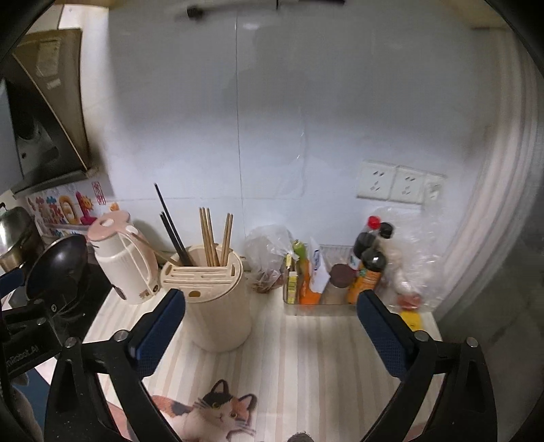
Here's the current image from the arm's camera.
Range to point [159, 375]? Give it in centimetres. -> ~33.2 cm.
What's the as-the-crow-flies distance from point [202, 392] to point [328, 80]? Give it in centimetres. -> ~66.6 cm.
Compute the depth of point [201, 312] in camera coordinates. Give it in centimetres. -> ~29.9 cm.
